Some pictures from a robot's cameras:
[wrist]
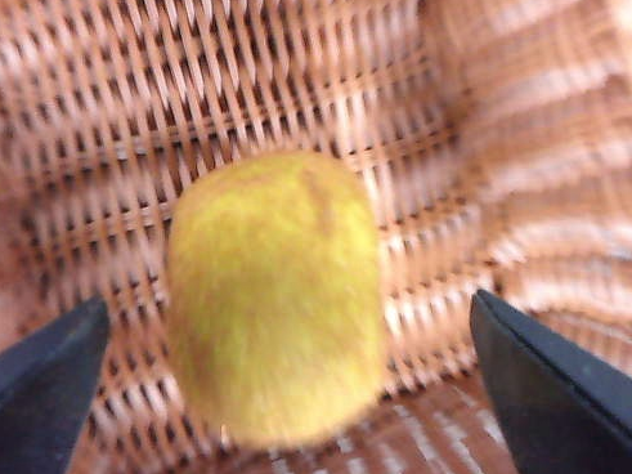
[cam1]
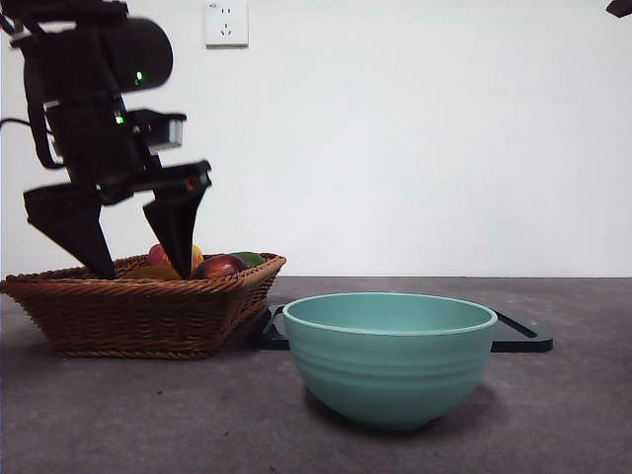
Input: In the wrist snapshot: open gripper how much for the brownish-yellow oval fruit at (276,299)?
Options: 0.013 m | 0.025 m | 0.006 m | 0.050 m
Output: 0.050 m
